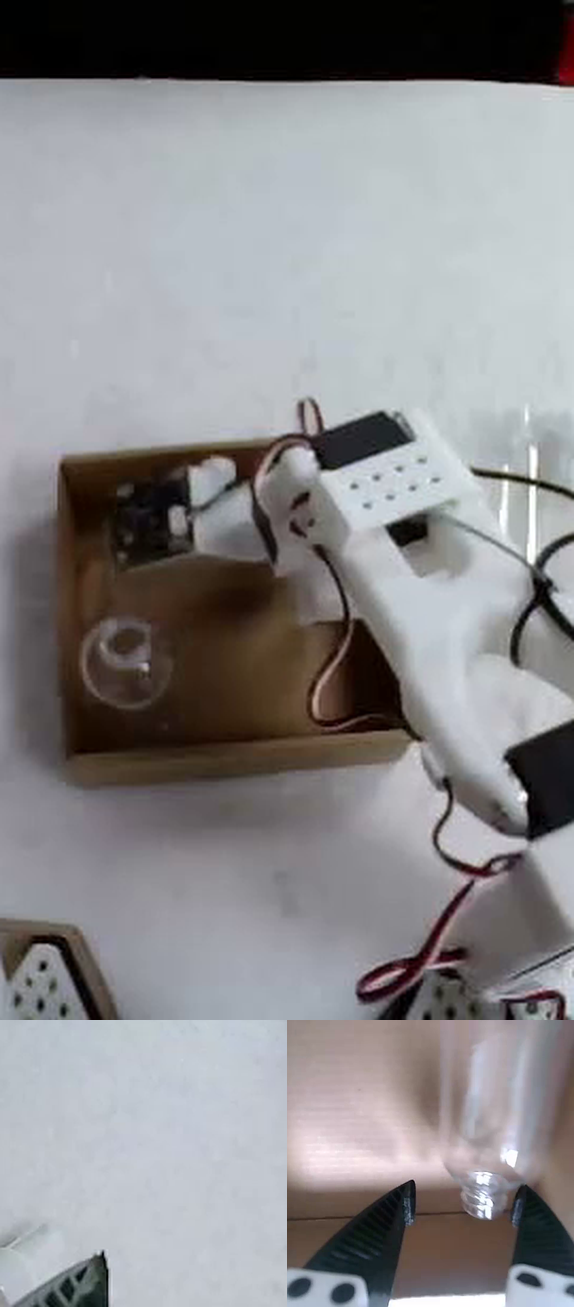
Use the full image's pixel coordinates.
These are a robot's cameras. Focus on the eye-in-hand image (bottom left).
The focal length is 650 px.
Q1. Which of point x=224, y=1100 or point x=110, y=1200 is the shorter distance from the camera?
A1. Point x=110, y=1200.

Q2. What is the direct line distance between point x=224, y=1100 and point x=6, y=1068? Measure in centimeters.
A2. Around 12.3 cm.

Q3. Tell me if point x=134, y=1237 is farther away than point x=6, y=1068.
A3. No.

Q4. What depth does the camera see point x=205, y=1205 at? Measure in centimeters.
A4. Around 31.5 cm.

